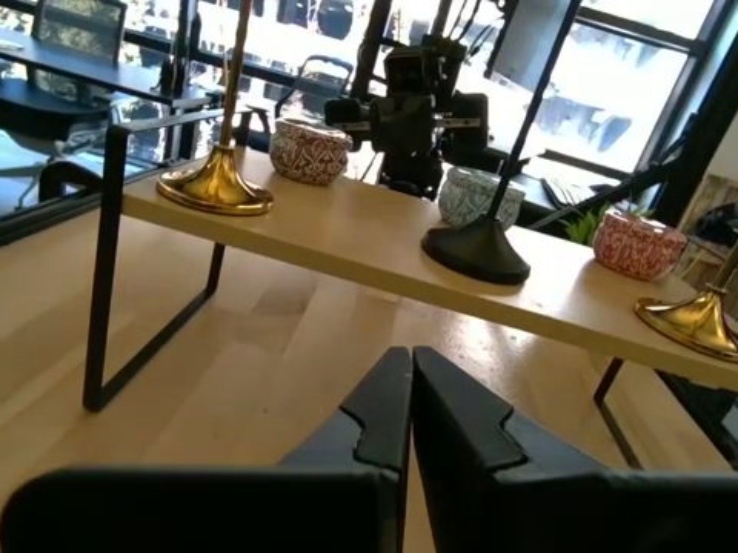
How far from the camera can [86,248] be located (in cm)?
50.4

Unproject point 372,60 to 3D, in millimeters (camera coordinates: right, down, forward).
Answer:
(9, -519, 1197)

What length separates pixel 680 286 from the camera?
40.0cm

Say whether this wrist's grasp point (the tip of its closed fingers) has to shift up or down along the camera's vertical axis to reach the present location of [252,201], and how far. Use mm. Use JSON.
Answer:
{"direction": "up", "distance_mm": 63}

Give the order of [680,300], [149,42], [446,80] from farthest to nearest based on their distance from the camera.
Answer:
[149,42], [446,80], [680,300]

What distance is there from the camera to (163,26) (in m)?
3.220

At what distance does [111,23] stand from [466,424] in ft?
9.954

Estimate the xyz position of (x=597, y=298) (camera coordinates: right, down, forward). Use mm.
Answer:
(144, 14, 314)

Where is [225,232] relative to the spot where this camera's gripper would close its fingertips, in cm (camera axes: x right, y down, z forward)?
(-8.4, -4.3, 15.2)

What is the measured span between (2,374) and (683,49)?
405.9 cm

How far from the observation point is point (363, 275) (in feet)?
0.860

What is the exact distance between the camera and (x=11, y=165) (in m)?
2.791

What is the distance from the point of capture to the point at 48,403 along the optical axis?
307mm

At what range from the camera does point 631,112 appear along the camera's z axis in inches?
134.78

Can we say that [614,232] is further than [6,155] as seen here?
No

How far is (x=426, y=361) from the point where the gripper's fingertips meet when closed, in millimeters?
14

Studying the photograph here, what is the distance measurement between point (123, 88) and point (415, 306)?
5.864 feet

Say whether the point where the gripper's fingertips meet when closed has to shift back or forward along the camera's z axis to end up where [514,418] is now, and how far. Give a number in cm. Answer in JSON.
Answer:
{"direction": "back", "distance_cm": 3.9}

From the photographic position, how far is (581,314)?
279 millimetres

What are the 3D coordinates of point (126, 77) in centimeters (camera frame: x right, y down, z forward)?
(-103.1, -84.7, 209.5)

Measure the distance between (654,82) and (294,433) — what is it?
152.35 inches

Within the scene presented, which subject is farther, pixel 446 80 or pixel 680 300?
pixel 446 80

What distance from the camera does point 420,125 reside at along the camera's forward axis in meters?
0.549

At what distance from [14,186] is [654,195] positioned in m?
3.125

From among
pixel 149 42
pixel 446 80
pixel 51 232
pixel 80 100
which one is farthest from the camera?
pixel 149 42

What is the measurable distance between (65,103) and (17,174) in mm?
607

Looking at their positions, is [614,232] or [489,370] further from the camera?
[489,370]
